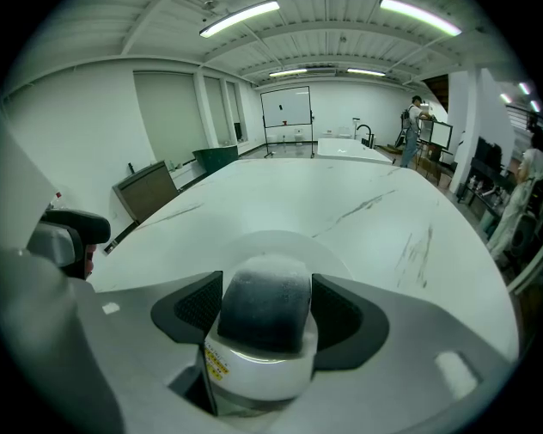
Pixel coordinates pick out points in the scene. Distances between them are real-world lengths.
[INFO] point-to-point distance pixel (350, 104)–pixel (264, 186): 552.1 cm
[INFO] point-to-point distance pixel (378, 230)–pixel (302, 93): 356.4 cm
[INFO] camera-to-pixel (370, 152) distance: 125.6 cm
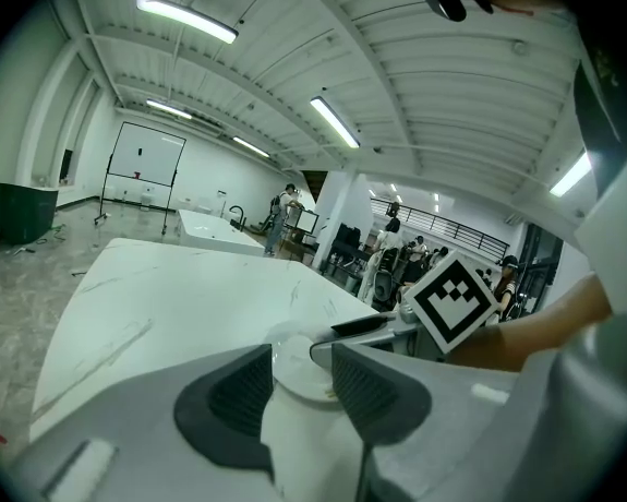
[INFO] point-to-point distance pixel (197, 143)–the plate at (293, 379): 580.6 cm
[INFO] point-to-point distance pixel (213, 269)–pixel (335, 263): 342.6 cm
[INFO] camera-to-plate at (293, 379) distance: 16.8 cm
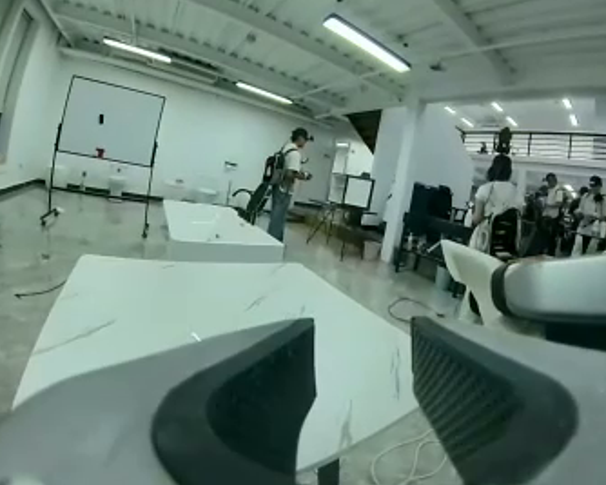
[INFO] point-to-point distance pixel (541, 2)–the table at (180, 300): 299.3 cm
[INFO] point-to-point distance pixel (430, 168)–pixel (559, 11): 316.9 cm
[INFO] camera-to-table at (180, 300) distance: 64.5 cm
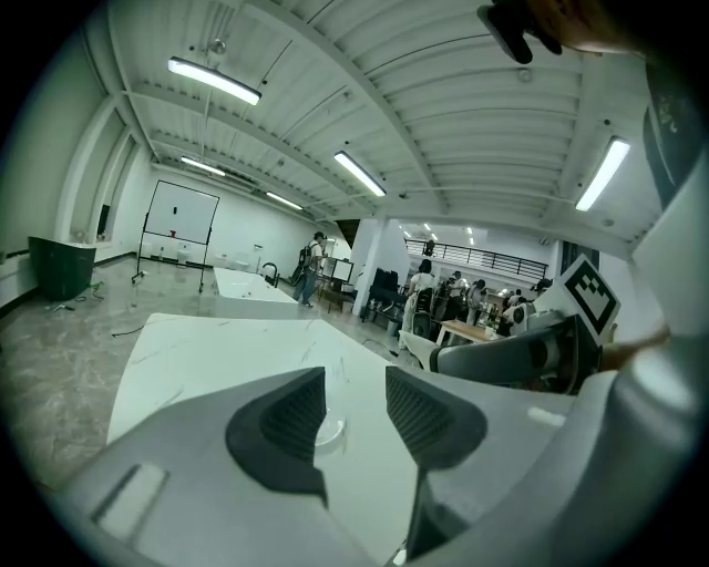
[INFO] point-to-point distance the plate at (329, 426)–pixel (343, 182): 406.6 cm
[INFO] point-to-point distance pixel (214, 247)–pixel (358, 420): 555.5 cm
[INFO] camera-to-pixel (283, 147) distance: 233.0 cm
